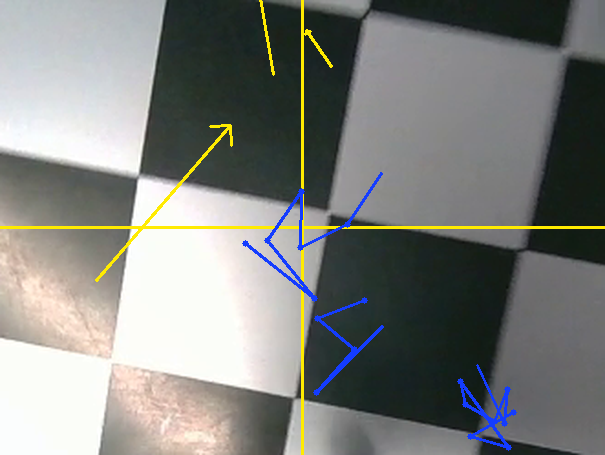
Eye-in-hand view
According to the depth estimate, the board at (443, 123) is 113 millimetres from the camera.
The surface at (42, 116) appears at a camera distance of 120 millimetres.
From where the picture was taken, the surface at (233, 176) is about 117 millimetres away.
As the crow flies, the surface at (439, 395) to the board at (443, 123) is 44 millimetres.
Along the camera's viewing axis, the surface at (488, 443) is 116 millimetres out.
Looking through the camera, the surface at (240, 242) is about 118 millimetres away.
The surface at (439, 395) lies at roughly 116 millimetres from the camera.
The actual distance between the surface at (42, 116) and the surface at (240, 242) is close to 38 millimetres.
